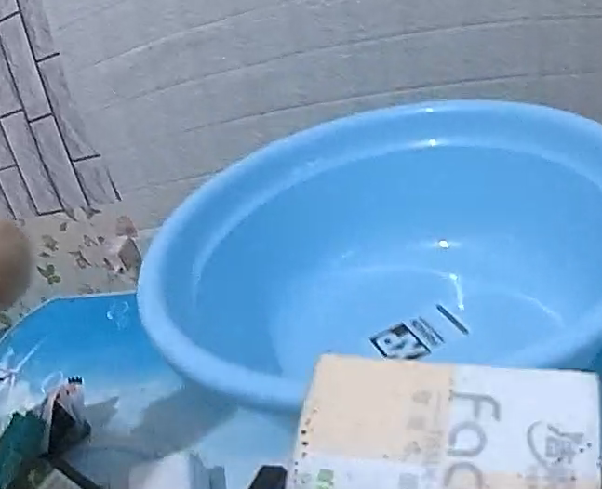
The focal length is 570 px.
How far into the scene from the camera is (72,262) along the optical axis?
3.634 feet

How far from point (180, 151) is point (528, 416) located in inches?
33.00

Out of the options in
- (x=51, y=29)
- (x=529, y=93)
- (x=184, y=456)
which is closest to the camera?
(x=184, y=456)

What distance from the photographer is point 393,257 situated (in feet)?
1.209

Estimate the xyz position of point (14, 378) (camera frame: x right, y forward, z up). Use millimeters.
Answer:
(-242, 422, -98)

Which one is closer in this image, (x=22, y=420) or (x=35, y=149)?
(x=22, y=420)

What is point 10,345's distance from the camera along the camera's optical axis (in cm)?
47.0

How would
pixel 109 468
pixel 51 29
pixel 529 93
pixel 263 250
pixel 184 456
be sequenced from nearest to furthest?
pixel 184 456, pixel 109 468, pixel 263 250, pixel 529 93, pixel 51 29

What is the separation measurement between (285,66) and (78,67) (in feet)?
1.152

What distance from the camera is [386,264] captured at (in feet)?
1.208

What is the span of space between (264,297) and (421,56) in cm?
48.6

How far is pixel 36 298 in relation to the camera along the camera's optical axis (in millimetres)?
1212

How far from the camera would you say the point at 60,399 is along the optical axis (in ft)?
1.039

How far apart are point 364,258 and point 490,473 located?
0.276 metres

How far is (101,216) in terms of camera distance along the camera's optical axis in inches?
39.82

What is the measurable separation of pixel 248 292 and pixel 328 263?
0.209 feet

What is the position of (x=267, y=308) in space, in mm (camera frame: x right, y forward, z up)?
(-20, 340, -37)

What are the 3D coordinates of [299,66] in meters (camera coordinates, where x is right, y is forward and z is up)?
(-0.011, 0.759, 0.243)

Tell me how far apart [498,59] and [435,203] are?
410 millimetres

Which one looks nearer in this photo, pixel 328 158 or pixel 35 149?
pixel 328 158

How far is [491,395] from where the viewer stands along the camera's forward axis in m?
0.108

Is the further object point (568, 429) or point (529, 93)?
point (529, 93)

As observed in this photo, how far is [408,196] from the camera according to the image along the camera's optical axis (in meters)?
0.367
